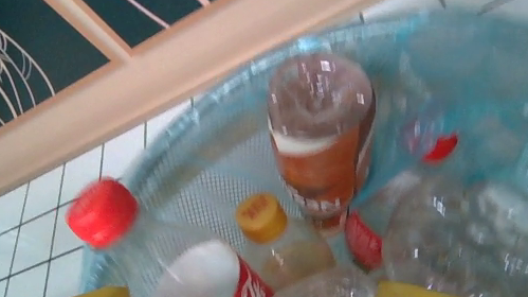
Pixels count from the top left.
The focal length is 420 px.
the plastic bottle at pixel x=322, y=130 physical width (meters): 0.05
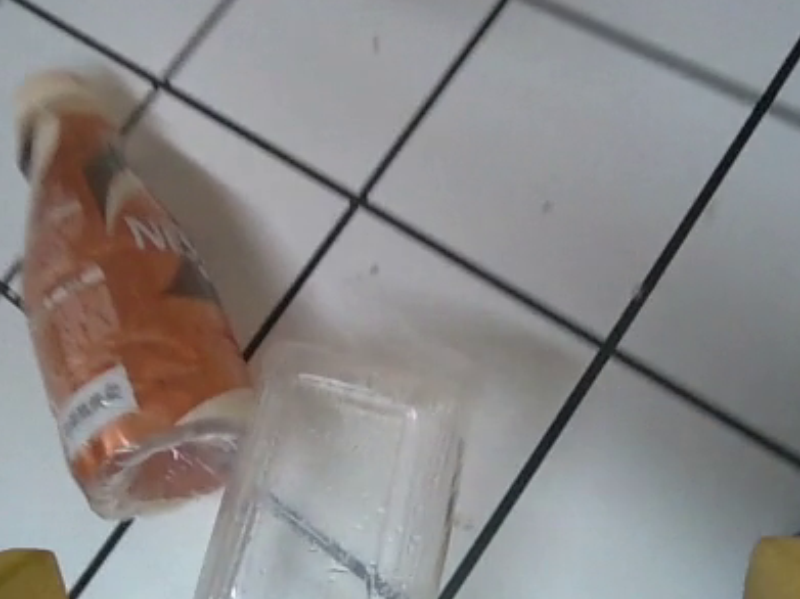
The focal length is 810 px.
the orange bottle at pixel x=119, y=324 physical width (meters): 0.05
